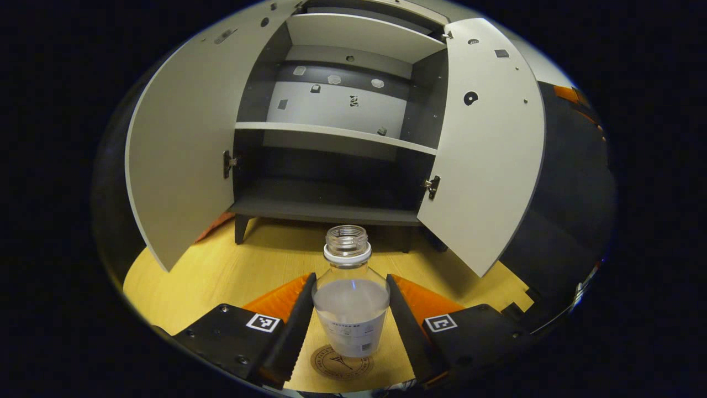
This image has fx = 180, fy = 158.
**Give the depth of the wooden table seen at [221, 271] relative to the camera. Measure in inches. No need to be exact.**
11 inches.

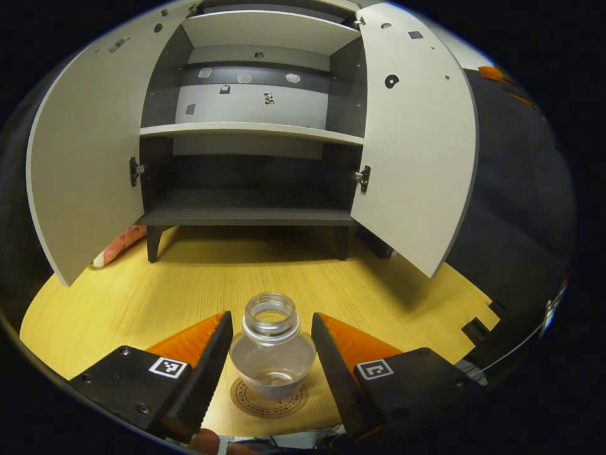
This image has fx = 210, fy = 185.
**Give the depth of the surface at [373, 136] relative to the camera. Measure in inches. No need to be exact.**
13 inches.

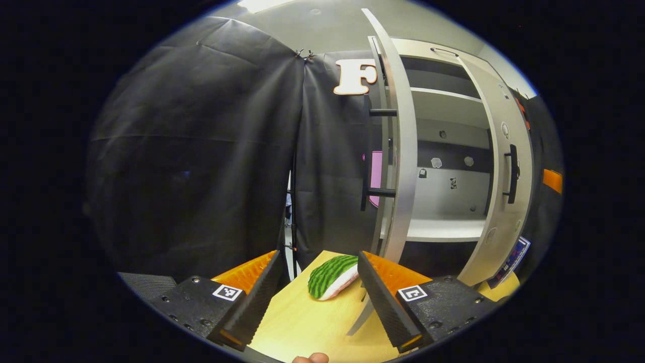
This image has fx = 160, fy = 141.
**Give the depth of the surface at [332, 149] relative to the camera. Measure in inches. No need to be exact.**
28 inches.

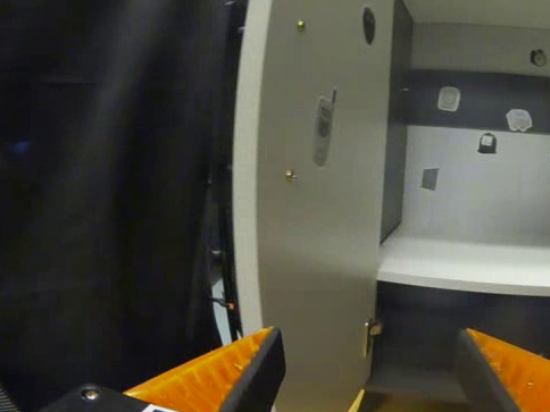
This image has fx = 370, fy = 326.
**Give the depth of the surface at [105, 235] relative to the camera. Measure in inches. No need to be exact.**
24 inches.

